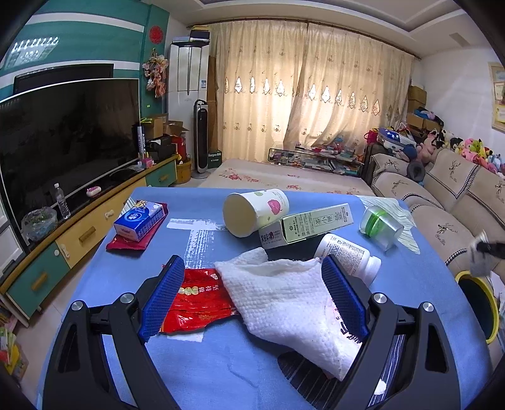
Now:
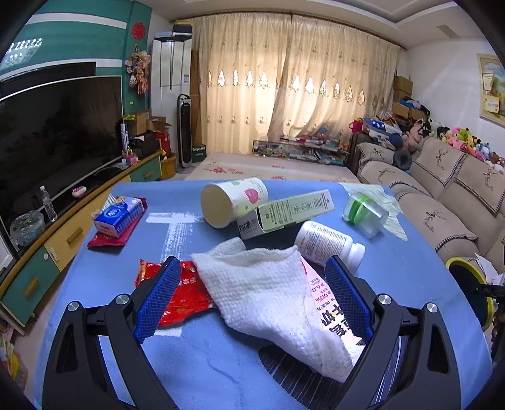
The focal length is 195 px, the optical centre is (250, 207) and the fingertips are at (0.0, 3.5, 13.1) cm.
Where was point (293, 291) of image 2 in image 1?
[314, 301]
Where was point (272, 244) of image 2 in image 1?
[294, 255]
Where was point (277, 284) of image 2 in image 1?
[300, 294]
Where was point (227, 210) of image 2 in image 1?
[251, 220]
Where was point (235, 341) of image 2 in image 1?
[256, 347]
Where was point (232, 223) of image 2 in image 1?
[254, 233]
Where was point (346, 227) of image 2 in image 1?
[362, 240]
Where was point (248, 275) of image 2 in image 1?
[273, 285]
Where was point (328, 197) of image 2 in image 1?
[348, 211]
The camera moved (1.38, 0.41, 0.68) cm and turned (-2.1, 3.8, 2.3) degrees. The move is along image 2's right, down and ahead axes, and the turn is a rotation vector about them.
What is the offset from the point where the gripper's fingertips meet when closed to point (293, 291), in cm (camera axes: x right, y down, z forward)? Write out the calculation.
In image 1: (314, 301)
Lens distortion: too large to triangulate
Depth: about 14.6 cm
Right of the camera: about 3.4 cm
Down from the camera: about 6.8 cm
Offset = (right, down, depth) - fingertips = (3.4, 6.8, 14.6) - (0.0, 3.5, 13.1) = (3.4, 3.3, 1.5) cm
Between the fingers? no
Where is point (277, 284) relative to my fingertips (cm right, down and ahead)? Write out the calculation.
In image 1: (300, 294)
Lens distortion: too large to triangulate
Depth: about 15.3 cm
Right of the camera: about 2.3 cm
Down from the camera: about 6.4 cm
Offset = (right, down, depth) - fingertips = (2.3, 6.4, 15.3) - (0.0, 3.5, 13.1) = (2.3, 2.9, 2.2) cm
Between the fingers? no
